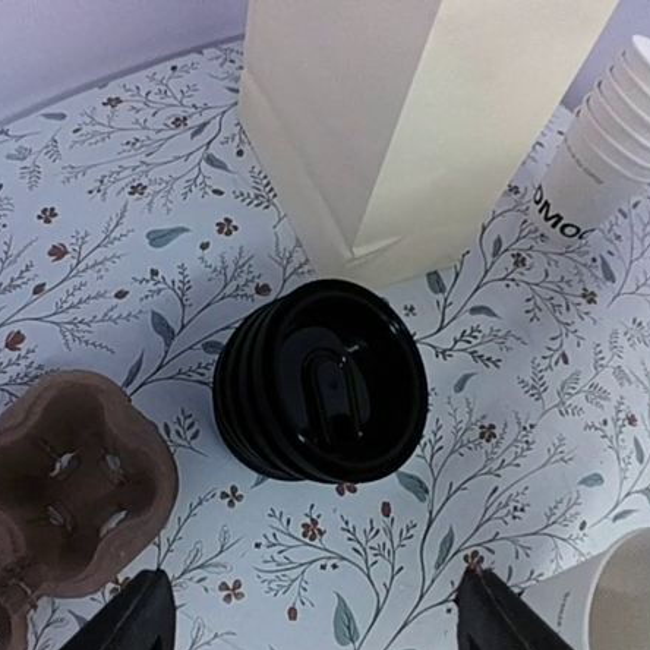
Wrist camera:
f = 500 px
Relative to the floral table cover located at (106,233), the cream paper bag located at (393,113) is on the right in the image.
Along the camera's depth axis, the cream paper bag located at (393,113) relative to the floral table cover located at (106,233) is closer.
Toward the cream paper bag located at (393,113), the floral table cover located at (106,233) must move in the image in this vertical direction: up.
